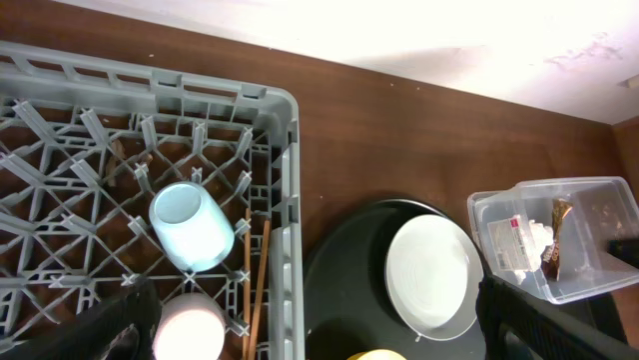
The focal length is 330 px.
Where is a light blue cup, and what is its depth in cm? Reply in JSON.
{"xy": [190, 221], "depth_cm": 30.2}
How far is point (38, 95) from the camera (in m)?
0.370
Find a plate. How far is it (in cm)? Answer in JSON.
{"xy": [433, 263], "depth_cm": 52.4}
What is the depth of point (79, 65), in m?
0.333
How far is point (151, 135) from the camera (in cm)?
38.0
